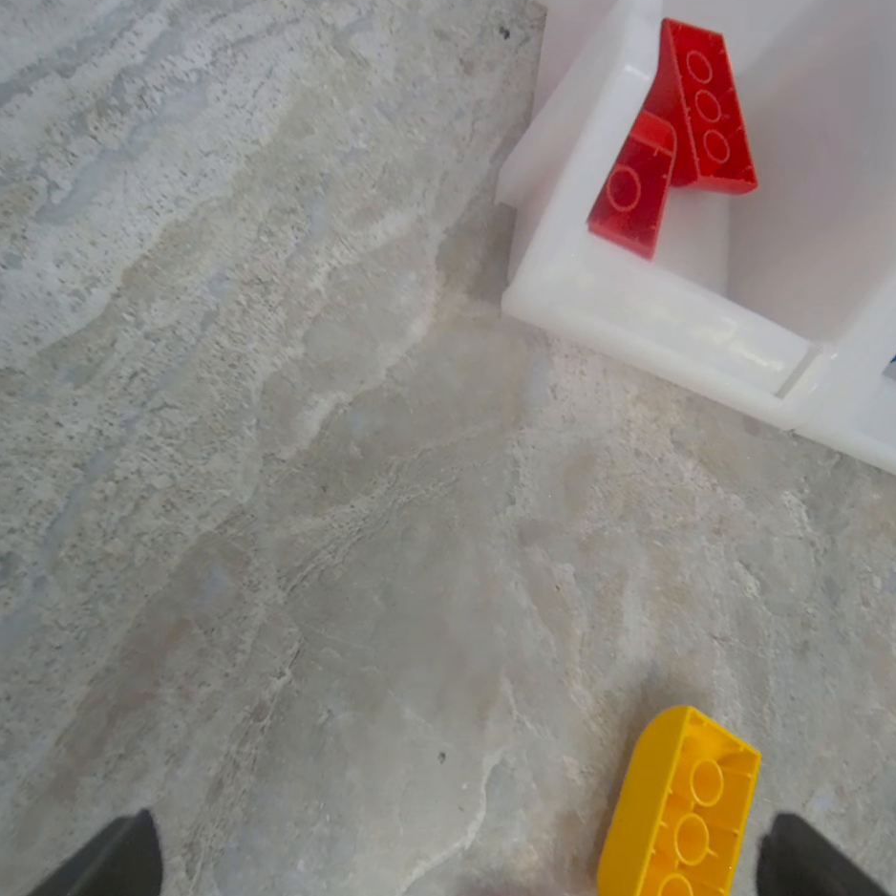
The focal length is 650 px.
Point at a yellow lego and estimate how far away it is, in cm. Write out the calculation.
Pixel: (685, 799)
Endpoints: (612, 826), (737, 857)
Apparent span = √((737 − 612)² + (857 − 826)²) = 129 px
Actual span ≈ 3.9 cm
Depth = focal length × actual span ÷ apparent span = 650 × 3.9 ÷ 129 = 19.7 cm
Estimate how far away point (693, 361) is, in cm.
20.9
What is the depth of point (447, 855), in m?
0.182
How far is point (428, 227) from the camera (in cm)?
22.0
